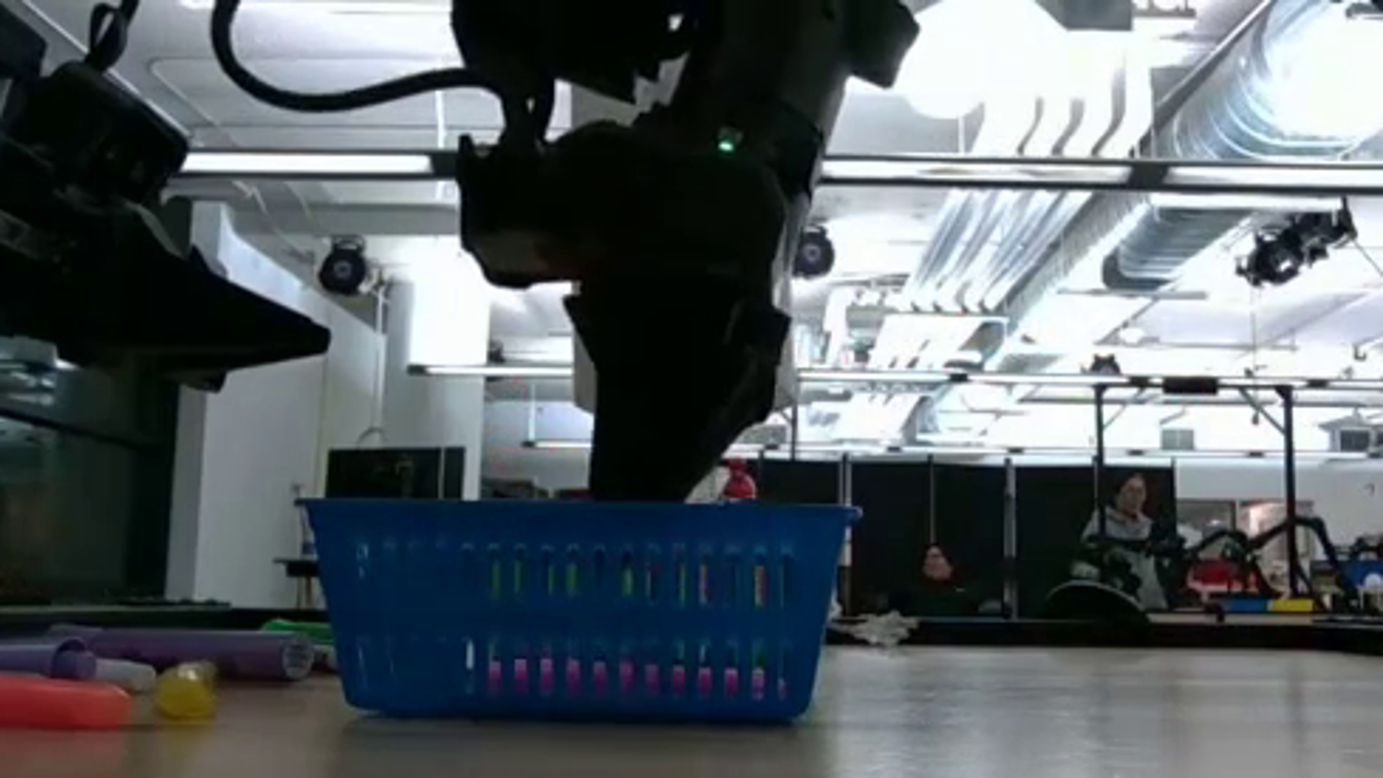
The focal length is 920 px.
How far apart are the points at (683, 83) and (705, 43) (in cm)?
1.4
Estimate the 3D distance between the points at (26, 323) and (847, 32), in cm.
33.1
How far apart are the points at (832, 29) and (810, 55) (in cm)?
1.5
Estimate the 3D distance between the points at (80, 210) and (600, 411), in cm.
22.9
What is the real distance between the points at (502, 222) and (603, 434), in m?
0.077
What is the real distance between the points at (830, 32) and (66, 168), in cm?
30.3
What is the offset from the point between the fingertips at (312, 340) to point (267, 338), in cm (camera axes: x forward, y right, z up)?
-1.6, -1.1, -0.2
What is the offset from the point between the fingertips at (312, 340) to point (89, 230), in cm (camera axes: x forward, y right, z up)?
-4.7, -6.1, 3.3
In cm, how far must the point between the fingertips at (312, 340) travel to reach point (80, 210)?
8.9
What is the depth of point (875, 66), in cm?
34.0
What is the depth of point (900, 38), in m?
0.322
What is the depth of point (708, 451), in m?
0.321
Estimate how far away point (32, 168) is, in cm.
31.6
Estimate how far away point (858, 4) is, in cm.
31.5
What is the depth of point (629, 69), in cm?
33.0
